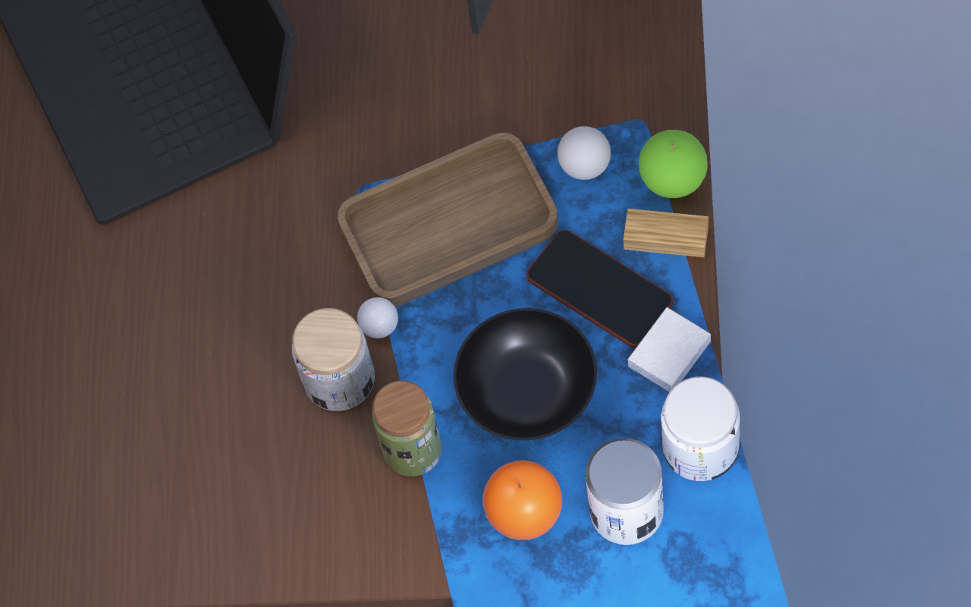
Question: Depth reading at the tray seen at (x=447, y=218)?
(A) 1.34 m (B) 0.63 m (C) 6.06 m (D) 2.85 m
Answer: (D)

Question: Depth reading at the block seen at (x=665, y=233)?
(A) 2.80 m (B) 1.54 m
Answer: (A)

Question: Depth reading at pixel (x=228, y=591)?
(A) 2.70 m (B) 5.73 m (C) 8.35 m (D) 3.93 m
Answer: (A)

Question: Depth reading at the box seen at (x=669, y=350)?
(A) 9.21 m (B) 4.11 m (C) 6.16 m (D) 2.75 m
Answer: (D)

Question: Depth reading at the jar seen at (x=406, y=428)?
(A) 2.63 m (B) 1.68 m
Answer: (A)

Question: Depth reading at pixel (x=902, y=419)?
(A) 3.51 m (B) 5.09 m (C) 2.42 m
Answer: (A)

